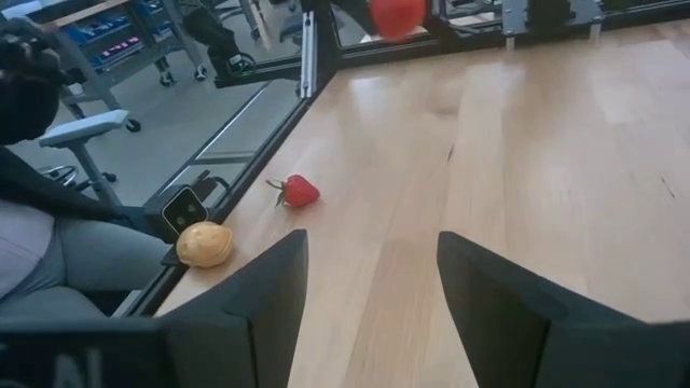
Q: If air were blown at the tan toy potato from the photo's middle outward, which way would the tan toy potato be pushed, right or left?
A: Left.
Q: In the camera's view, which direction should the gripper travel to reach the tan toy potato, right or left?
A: Left.
